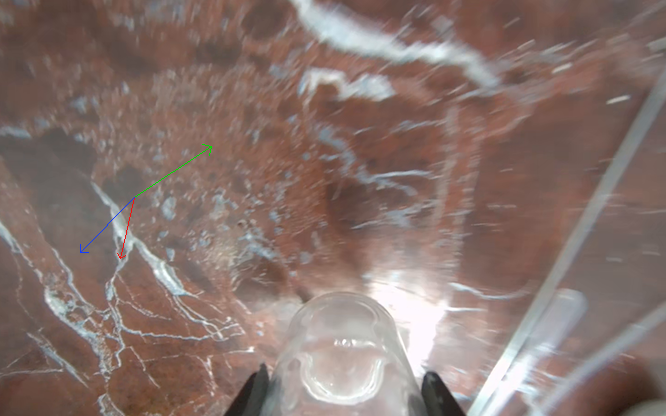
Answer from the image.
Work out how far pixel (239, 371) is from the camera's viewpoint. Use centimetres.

15.0 centimetres.

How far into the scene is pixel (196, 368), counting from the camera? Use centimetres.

14.9 centimetres.

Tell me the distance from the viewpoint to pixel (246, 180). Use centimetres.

13.2 centimetres.

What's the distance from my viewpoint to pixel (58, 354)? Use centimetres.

14.5 centimetres.

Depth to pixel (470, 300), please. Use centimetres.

14.8 centimetres.

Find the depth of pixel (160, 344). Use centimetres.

14.6 centimetres.

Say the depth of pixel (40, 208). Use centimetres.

13.1 centimetres.

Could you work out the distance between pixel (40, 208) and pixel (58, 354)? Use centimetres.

6.3 centimetres.

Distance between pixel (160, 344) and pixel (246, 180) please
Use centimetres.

8.3 centimetres.

